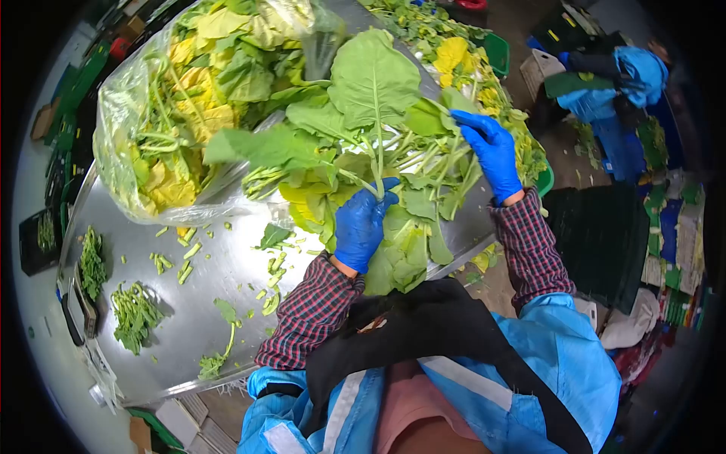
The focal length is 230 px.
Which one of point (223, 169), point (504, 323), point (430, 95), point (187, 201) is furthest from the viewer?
point (430, 95)

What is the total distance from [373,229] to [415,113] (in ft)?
1.174

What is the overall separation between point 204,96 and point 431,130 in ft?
1.721

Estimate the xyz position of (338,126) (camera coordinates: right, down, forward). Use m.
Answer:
(-0.032, -0.116, 0.235)

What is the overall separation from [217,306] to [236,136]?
50.9 centimetres

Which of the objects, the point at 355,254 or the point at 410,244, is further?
the point at 410,244

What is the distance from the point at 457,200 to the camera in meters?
0.517

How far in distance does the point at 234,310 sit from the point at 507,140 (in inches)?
27.42

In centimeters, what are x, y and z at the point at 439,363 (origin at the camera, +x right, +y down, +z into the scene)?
(6.2, 11.3, 17.3)

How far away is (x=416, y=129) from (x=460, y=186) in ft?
0.574

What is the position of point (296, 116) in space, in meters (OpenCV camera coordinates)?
(-0.077, -0.125, 0.218)

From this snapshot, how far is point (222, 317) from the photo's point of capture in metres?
0.520

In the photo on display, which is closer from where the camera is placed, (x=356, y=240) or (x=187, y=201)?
(x=356, y=240)

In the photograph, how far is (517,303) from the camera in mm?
332

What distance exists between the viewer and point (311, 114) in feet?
0.729

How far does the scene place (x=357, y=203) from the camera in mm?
307

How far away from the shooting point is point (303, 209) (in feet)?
1.485

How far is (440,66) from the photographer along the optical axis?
606mm

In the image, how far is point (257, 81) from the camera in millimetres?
325

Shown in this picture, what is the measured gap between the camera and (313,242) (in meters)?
0.546

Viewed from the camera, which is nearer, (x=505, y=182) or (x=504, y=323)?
(x=504, y=323)

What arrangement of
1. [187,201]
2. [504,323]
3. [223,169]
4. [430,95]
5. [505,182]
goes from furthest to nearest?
[430,95], [223,169], [187,201], [505,182], [504,323]

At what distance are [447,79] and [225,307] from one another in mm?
987
